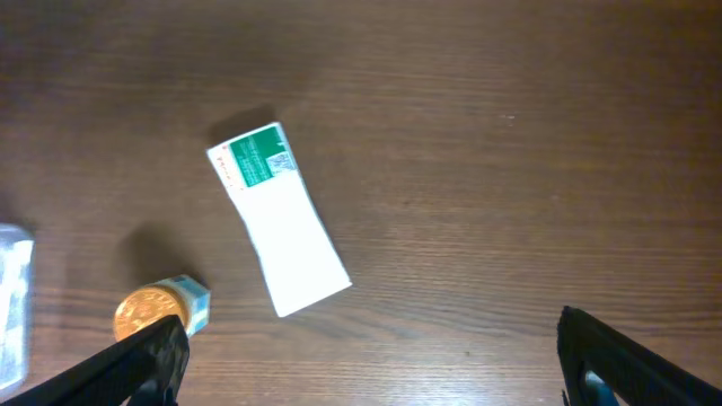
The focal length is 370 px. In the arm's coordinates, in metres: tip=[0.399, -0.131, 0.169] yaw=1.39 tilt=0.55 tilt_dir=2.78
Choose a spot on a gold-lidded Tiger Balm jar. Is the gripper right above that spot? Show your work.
Gold-lidded Tiger Balm jar: at (174, 297)
Spot straight below the gripper: (334, 281)
Gap right in the picture: about -0.093 m
Gap up in the picture: about -0.008 m
Picture right, in the arm's axes = (cos(yaw), sin(yaw)) = (cos(1.39), sin(1.39)) = (0.180, 0.984)
Picture up, in the arm's axes = (-sin(yaw), cos(yaw)) = (-0.984, 0.180)
Move = gap right * picture right + gap up * picture up = -0.093 * (0.180, 0.984) + (-0.008) * (-0.984, 0.180) = (-0.009, -0.093) m
Goal = tip + move = (0.399, -0.131) + (-0.009, -0.093) = (0.390, -0.224) m
Distance to move = sqrt((-0.009)^2 + (-0.093)^2) = 0.093 m
Lined up (within 0.02 m)? 0.093 >= 0.02, so no
